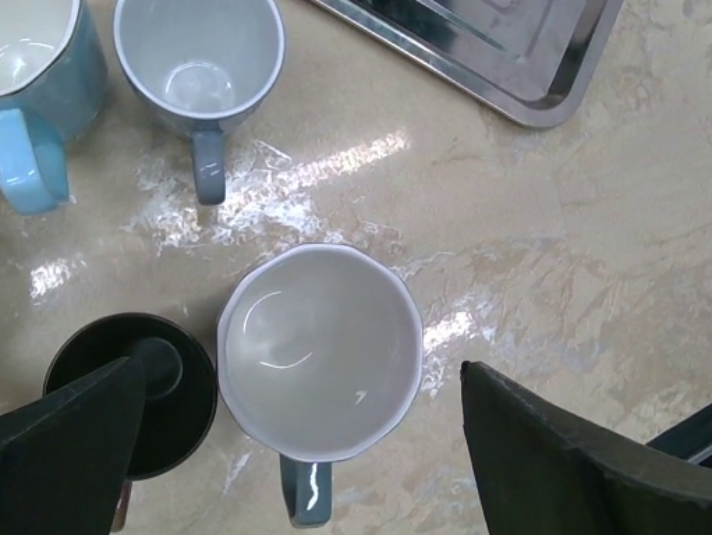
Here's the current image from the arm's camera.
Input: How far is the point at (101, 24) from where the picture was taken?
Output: 11.4 in.
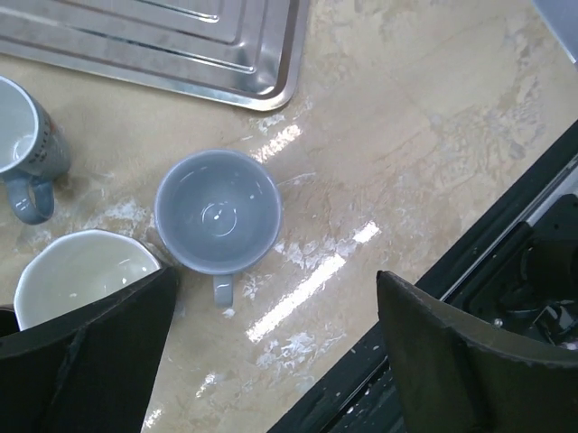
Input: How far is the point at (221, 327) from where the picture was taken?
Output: 12.8 in.
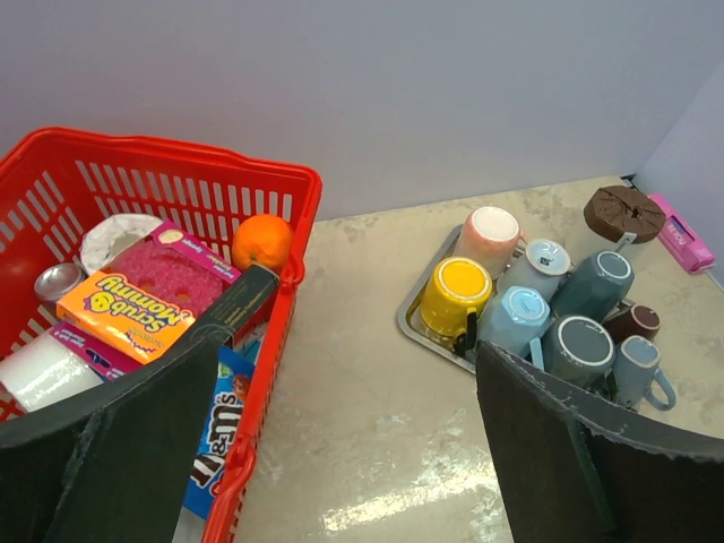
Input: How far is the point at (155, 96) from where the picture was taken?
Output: 20.1 in.
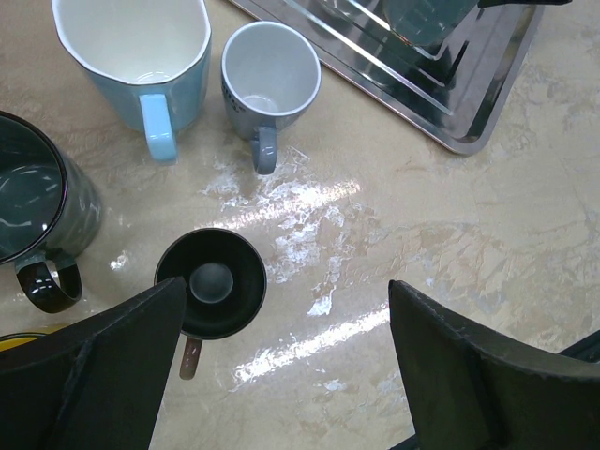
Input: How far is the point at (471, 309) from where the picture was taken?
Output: 14.2 in.
